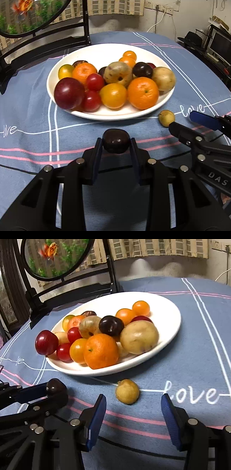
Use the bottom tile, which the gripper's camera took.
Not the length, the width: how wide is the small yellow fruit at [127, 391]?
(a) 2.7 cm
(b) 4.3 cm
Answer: (a)
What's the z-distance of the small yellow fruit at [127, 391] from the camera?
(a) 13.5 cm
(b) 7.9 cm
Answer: (a)
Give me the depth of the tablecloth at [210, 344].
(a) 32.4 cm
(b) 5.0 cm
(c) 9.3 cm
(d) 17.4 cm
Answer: (d)
